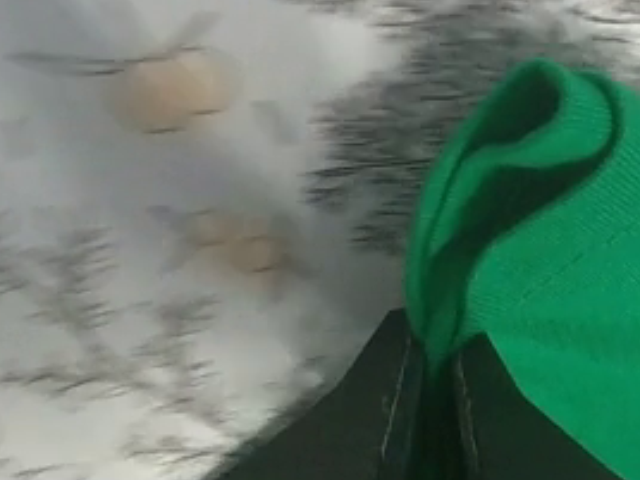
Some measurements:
The surface at <428, 77> and the surface at <593, 41> are 2.3 centimeters apart.
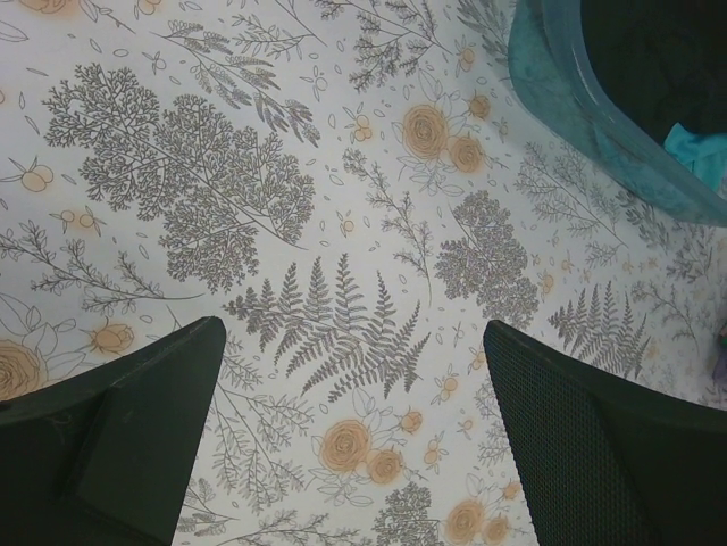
The surface at <495, 427> and the surface at <73, 515> are 36.7 centimeters apart.
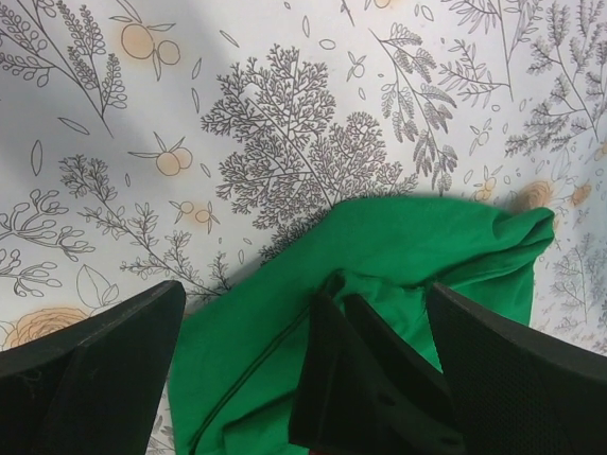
The surface at <184, 267> and the surface at <153, 329> are 8.6 centimeters apart.
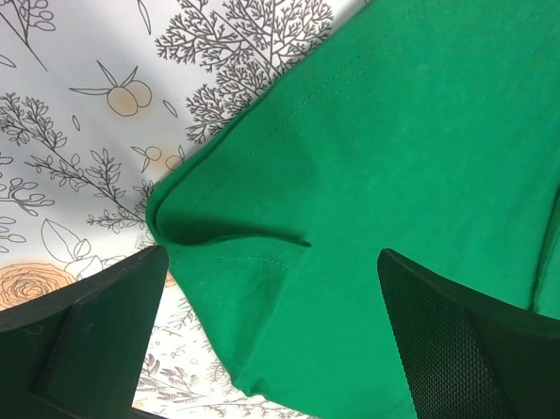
The surface at <219, 34> and the surface at <231, 104> are 2.5 centimeters apart.
